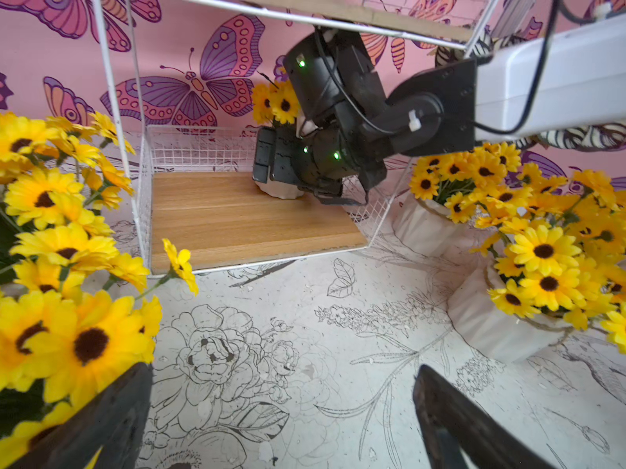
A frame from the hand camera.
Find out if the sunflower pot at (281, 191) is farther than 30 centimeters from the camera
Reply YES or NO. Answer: YES
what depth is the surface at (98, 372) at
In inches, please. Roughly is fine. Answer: ~4 inches
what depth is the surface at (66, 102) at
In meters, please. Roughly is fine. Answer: ~0.43 meters
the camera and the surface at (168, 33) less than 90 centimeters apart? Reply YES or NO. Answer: YES
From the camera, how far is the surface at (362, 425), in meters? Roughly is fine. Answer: ~0.24 meters
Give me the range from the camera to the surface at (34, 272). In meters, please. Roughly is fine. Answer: ~0.12 meters
